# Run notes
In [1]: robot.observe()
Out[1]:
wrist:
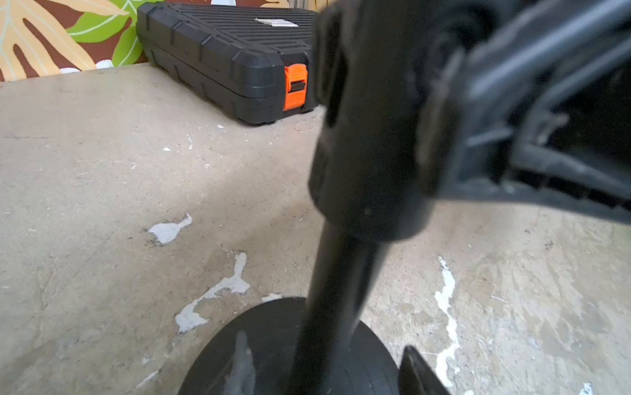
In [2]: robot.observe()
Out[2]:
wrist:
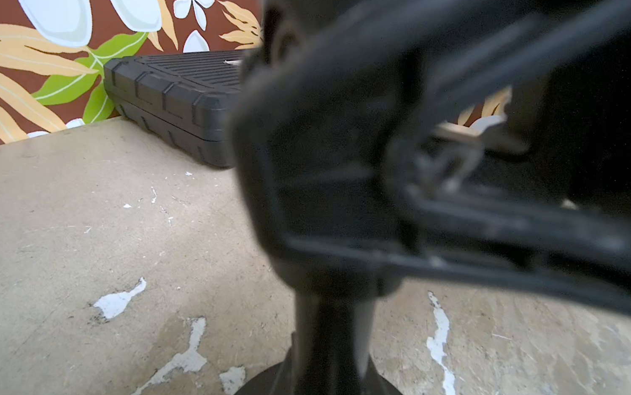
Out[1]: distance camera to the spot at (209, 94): 0.369 m
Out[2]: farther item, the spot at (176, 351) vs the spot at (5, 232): the spot at (5, 232)
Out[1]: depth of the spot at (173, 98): 0.388 m
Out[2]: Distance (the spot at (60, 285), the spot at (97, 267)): 0.022 m
